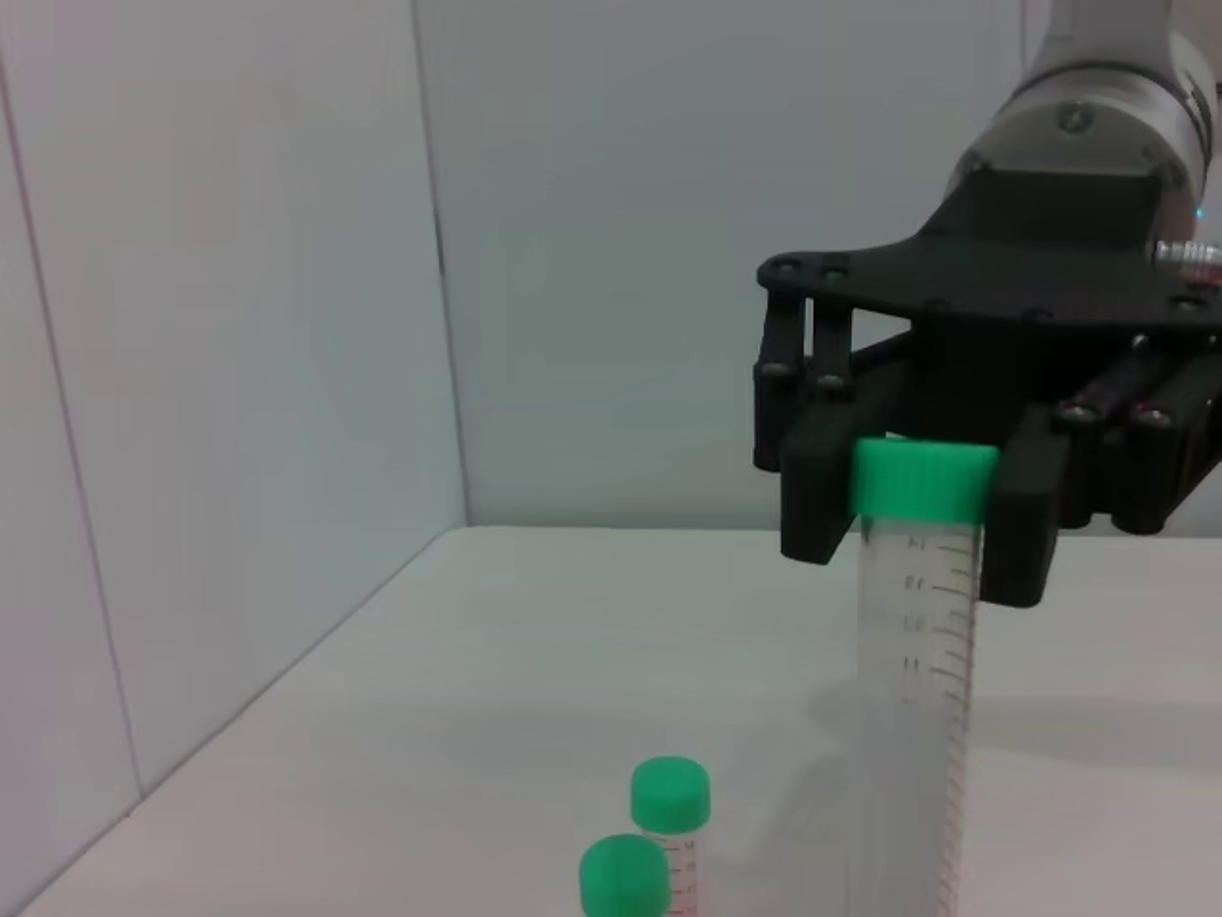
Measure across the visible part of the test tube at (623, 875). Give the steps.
True size ~ 1.9 cm
Edge pixels: (579, 875), (667, 875)
Apparent size = 667 - 579 = 88 px
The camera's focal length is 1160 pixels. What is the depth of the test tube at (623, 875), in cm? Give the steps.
Depth = focal length * true size / apparent size = 1160 * 1.9 / 88 = 25.0 cm
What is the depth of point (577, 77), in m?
0.738
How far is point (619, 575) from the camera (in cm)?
74.7
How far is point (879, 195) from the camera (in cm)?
72.5
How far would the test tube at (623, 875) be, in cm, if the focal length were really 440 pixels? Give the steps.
Depth = focal length * true size / apparent size = 440 * 1.9 / 88 = 9.5 cm
